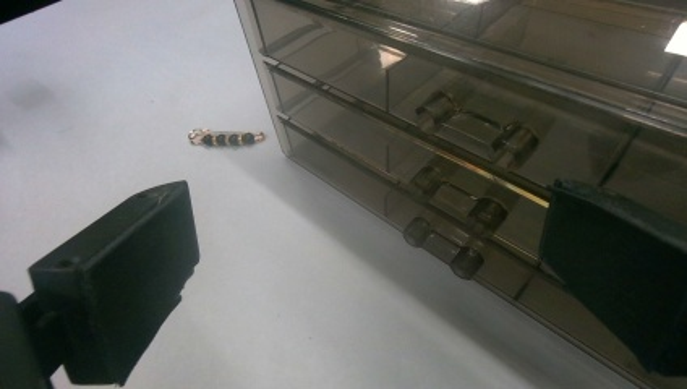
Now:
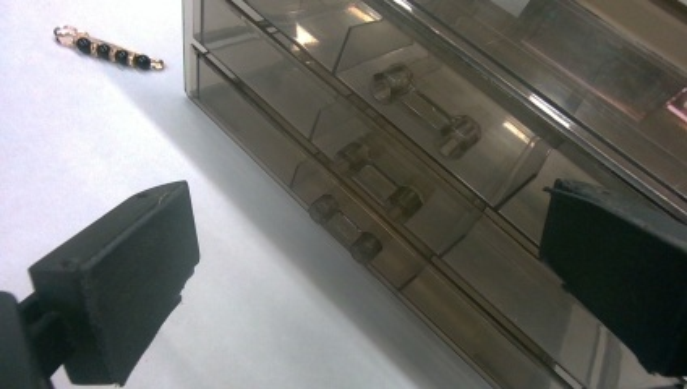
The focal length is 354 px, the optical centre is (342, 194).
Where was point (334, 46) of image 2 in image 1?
[380, 88]
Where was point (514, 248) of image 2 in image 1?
hidden
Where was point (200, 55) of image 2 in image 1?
[285, 122]
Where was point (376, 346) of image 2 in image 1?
[501, 361]
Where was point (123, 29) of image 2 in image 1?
[231, 117]
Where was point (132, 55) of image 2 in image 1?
[240, 136]
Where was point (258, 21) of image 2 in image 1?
[313, 83]
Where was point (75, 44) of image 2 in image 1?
[202, 141]
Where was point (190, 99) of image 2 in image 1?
[288, 158]
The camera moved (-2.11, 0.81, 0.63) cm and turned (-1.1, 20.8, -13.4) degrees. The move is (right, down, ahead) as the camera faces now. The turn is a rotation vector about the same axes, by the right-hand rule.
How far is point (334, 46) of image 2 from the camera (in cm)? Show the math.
Same point in image 1: (380, 88)
Lens distortion: small
Without the rotation = (380, 88) rotated by (1.1, -20.8, 13.4) degrees = (276, 76)
Shift in x = 276 - 334 = -58 px
Pixels from centre = 276 - 342 = -66 px
Depth = (focal length * move right - pixels from centre * move ahead) / shift = (354 * (-2.11) - (-66) * 0.63) / (-58) = (-746.94 - (-41.58)) / (-58) = -705.36 / (-58) = 12.2 cm
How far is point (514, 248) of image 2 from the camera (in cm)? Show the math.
Same point in image 1: hidden, so can't triangulate
Depth: about 11.4 cm
